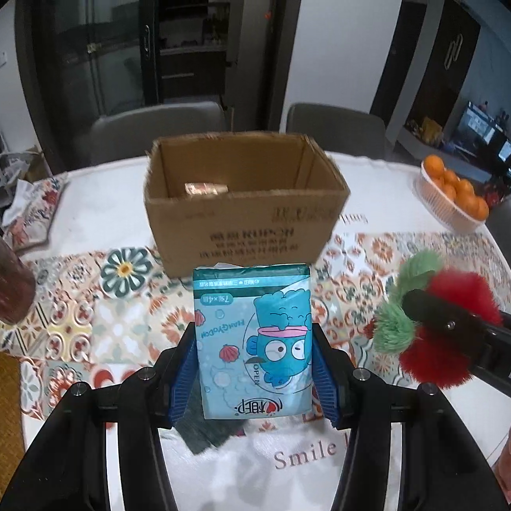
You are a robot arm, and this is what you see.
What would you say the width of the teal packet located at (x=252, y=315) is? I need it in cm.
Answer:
4.9 centimetres
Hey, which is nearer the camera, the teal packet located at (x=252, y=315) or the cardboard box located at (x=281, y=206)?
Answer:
The teal packet
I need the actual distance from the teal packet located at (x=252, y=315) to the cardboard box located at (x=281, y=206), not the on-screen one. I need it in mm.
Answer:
182 millimetres
